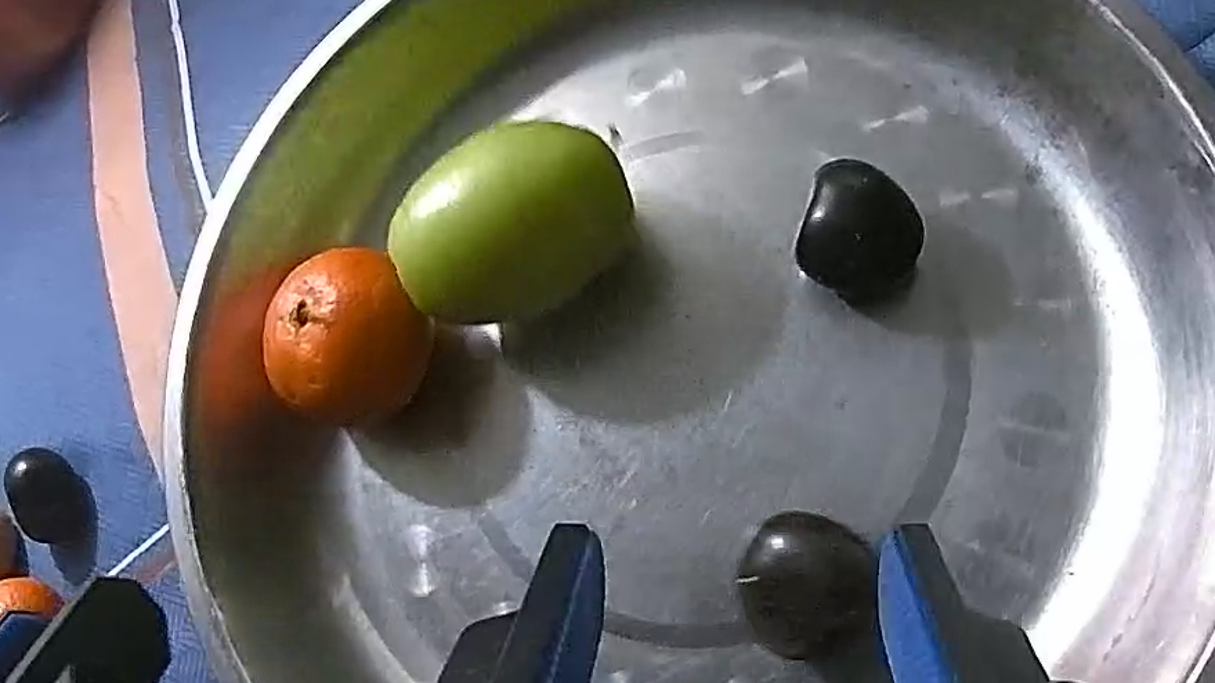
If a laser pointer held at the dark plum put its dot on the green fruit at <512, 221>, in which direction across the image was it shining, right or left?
left
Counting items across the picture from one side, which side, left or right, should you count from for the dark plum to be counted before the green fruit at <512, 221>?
right
